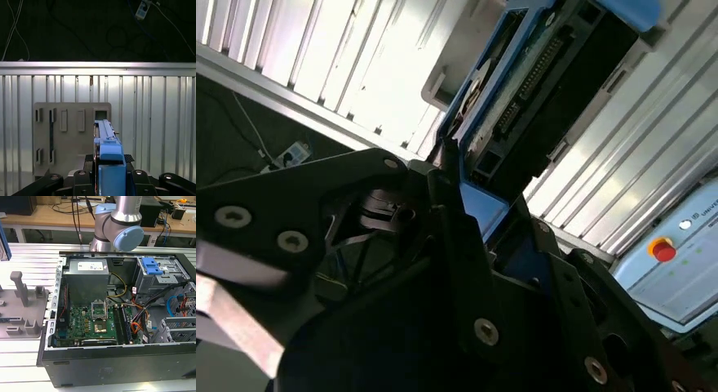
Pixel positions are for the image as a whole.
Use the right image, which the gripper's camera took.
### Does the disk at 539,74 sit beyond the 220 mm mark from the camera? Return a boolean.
false

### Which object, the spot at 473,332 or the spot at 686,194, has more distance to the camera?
spot at 686,194

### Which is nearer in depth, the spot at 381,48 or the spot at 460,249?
spot at 460,249

